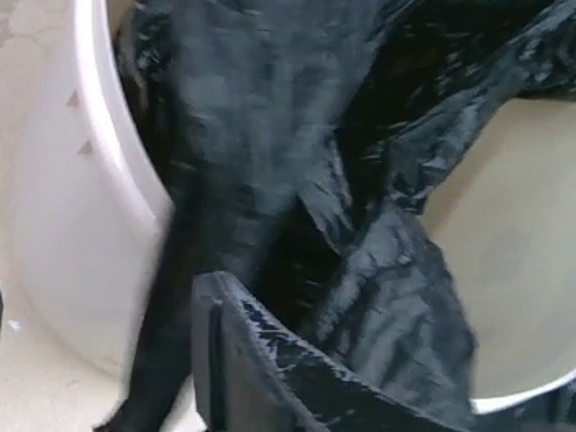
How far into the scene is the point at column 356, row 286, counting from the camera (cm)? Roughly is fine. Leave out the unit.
18
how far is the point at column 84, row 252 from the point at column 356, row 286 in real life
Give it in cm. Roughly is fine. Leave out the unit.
12
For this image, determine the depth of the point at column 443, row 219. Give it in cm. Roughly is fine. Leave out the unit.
37
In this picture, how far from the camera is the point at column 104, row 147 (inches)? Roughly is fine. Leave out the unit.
8
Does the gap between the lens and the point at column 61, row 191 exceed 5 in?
Yes
